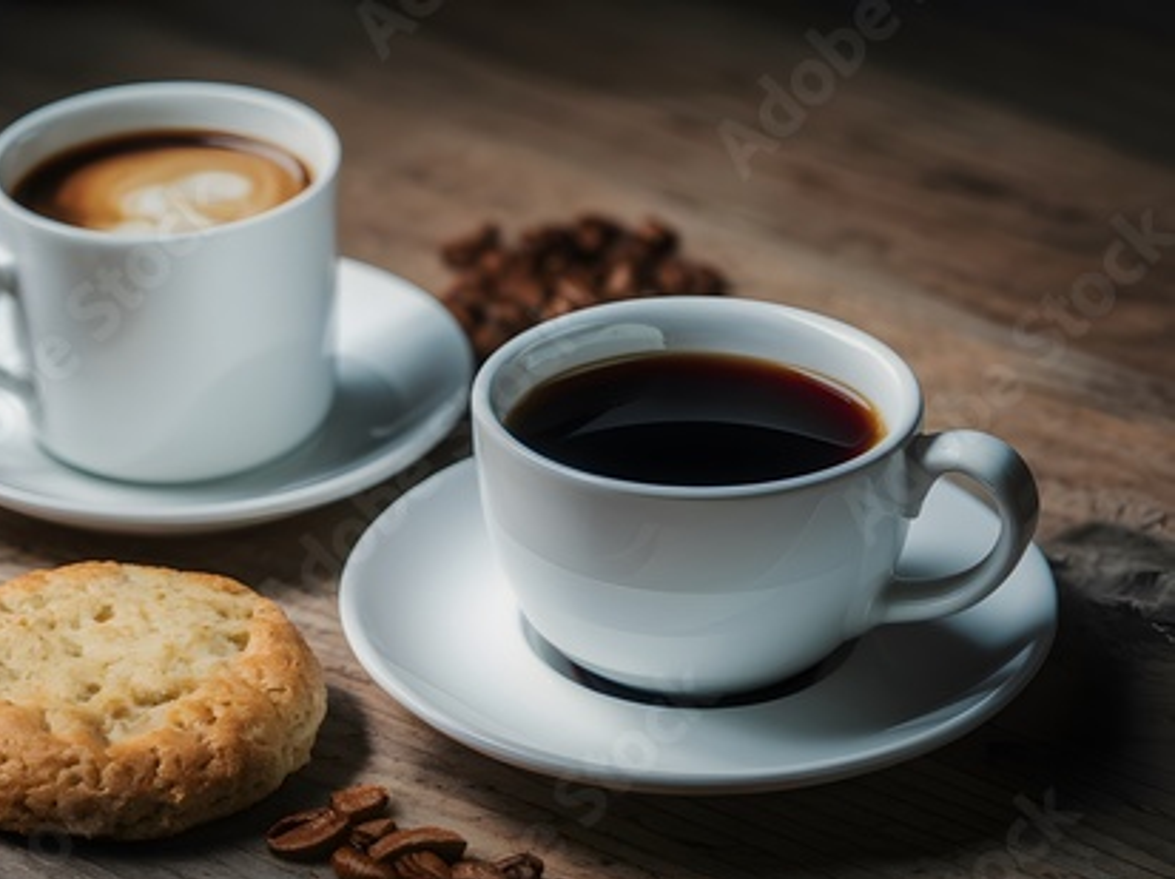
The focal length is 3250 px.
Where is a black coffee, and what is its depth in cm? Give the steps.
Location: (695, 419)
Edge pixels: (507, 416), (883, 428)
Size in the image = √((883 - 507)² + (428 - 416)²) = 376 px
Real size ≈ 7.3 cm
Depth = focal length · real size / size in the image = 3250 · 7.3 / 376 = 63.1 cm
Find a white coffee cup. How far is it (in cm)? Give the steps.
Location: (729, 541)
Edge pixels: (485, 502), (1031, 524)
Size in the image = √((1031 - 485)² + (524 - 502)²) = 546 px
Real size ≈ 10.3 cm
Depth = focal length · real size / size in the image = 3250 · 10.3 / 546 = 61.3 cm
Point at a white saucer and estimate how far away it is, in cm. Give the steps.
Location: (667, 746)
Edge pixels: (348, 638), (1025, 684)
Size in the image = √((1025 - 348)² + (684 - 638)²) = 679 px
Real size ≈ 13.1 cm
Depth = focal length · real size / size in the image = 3250 · 13.1 / 679 = 62.7 cm
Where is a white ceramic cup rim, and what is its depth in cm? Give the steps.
Location: (721, 308)
Edge pixels: (476, 382), (920, 393)
Size in the image = √((920 - 476)² + (393 - 382)²) = 444 px
Real size ≈ 8.5 cm
Depth = focal length · real size / size in the image = 3250 · 8.5 / 444 = 62.2 cm
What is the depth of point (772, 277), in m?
0.818
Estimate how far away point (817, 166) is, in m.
0.884
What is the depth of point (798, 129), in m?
0.905
